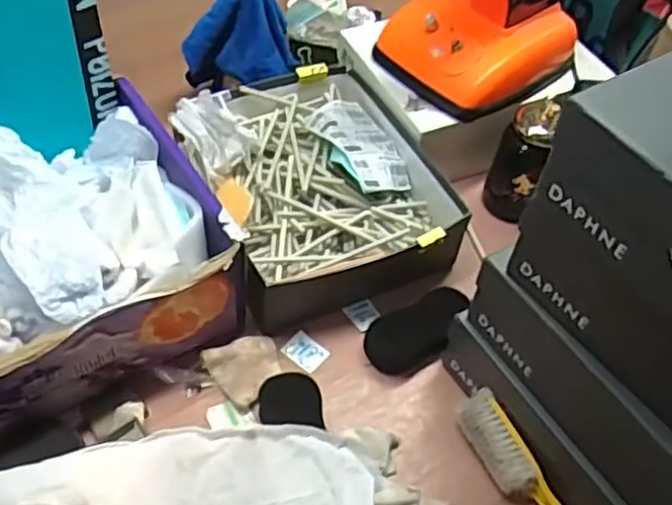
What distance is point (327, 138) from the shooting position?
872mm

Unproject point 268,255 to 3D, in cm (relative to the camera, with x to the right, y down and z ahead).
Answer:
(-8.2, 0.4, 84.9)

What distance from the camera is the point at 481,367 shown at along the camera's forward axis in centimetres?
72.6

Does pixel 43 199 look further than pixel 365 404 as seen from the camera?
No

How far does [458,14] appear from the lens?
2.913 ft

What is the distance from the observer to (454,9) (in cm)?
89.1

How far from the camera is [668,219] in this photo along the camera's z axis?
461 millimetres

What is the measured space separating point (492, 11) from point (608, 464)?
0.523 metres

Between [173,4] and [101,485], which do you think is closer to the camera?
[101,485]

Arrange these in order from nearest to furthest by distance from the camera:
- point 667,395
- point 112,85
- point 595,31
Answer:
point 667,395, point 112,85, point 595,31

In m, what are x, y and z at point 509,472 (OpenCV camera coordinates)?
(0.165, 0.210, 0.692)

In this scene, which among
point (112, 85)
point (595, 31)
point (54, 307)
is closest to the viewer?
point (54, 307)

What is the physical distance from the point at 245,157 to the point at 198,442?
0.517 m

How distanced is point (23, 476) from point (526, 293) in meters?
0.431

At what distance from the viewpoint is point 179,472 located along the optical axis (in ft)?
1.223

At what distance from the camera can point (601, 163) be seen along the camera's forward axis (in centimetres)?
49.4

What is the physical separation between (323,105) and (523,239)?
413 millimetres

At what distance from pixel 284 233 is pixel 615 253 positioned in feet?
1.372

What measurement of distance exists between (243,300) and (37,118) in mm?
301

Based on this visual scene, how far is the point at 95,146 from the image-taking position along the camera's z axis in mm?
767

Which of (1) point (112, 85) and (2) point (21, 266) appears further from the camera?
(1) point (112, 85)

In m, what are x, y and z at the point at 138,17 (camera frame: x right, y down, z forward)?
(-0.338, -0.400, 1.218)

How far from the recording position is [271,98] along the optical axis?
93.5 cm
